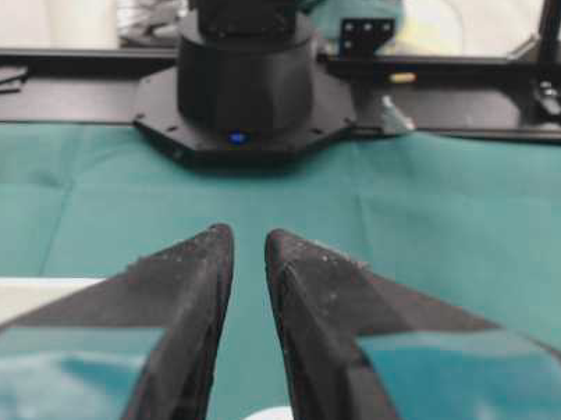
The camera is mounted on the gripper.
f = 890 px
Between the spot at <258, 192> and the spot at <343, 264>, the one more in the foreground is the spot at <343, 264>.
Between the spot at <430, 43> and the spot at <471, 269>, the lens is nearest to the spot at <471, 269>.
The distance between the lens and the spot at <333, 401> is 3.9 inches.
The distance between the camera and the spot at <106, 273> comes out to 25.5 inches.
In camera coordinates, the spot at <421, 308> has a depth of 4.4 inches.
